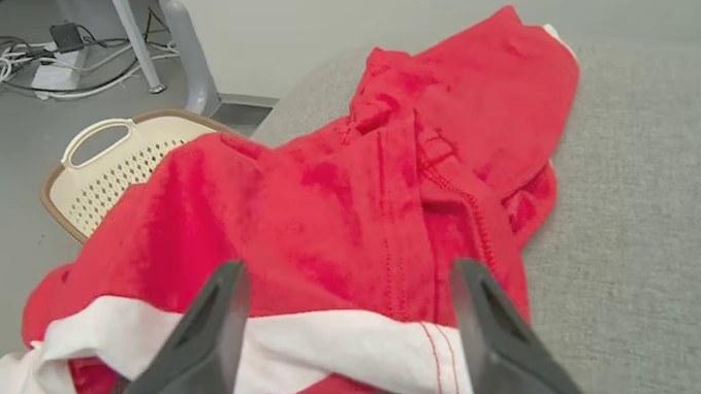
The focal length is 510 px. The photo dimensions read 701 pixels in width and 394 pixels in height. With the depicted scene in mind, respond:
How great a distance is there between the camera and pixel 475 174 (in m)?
0.217

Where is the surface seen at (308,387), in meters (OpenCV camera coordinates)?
(-0.014, 0.064, 0.165)

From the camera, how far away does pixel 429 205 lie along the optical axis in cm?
20.2

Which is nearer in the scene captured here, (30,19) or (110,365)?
(110,365)

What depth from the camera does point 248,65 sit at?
0.844 metres

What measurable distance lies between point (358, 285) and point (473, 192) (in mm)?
58

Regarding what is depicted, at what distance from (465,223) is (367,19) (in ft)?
1.939

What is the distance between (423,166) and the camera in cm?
21.7

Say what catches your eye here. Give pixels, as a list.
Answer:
- white band [342,355]

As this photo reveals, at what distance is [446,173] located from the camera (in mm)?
208

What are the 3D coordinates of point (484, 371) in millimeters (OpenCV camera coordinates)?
(22, 29, 80)

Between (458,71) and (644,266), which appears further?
(458,71)

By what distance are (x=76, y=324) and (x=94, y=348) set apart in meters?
0.011

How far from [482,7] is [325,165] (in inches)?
20.83

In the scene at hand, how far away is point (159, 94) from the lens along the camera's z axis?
1.096 m

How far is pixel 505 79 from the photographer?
287mm

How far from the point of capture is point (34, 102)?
117.1 cm

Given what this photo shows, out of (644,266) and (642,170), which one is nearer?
(644,266)
